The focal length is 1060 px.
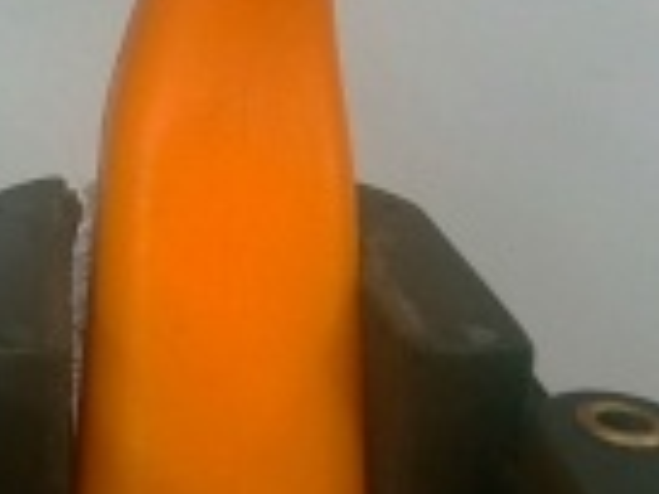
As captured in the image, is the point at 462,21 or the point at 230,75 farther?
the point at 462,21

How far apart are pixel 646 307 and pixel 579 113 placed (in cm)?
4.8

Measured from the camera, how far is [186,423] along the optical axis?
7.6 cm

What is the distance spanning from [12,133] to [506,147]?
108 mm

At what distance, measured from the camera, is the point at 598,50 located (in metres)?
0.256

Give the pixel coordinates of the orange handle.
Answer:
(225, 428)

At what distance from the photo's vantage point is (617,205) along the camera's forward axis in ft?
0.767

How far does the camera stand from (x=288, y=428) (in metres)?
0.077

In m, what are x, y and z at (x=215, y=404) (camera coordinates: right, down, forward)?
(-0.008, 0.011, 0.076)

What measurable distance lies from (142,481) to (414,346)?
0.070 feet

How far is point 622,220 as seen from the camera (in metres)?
0.232

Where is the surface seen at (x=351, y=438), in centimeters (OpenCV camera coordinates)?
(0.1, 1.4, 8.0)

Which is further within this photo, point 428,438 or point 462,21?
point 462,21

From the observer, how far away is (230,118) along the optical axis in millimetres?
76

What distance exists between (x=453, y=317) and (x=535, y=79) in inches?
7.04

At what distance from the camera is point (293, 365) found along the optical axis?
0.256 feet

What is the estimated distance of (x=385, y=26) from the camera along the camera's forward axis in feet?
0.839
